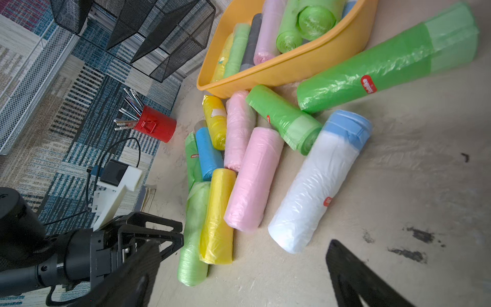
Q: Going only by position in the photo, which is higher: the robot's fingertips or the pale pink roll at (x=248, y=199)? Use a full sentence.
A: In the photo, the pale pink roll at (x=248, y=199) appears higher than the robot's fingertips.
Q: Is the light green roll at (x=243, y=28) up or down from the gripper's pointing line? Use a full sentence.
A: In the tool frame, pointing straight at the light green roll at (x=243, y=28) requires the gripper to move up.
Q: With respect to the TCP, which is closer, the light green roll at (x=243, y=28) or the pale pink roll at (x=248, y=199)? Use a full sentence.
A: The fingertips lie closer to one of the light green roll at (x=243, y=28) and the pale pink roll at (x=248, y=199): the pale pink roll.
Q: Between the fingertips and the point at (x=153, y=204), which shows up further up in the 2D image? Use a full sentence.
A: The point at (x=153, y=204) is further up in the 2D image.
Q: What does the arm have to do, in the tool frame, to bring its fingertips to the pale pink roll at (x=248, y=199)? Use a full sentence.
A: Measured from the fingertips in the gripper's own frame, the pale pink roll at (x=248, y=199) lies 0.6 cm to the right, 6.8 cm down and 11.7 cm forward.
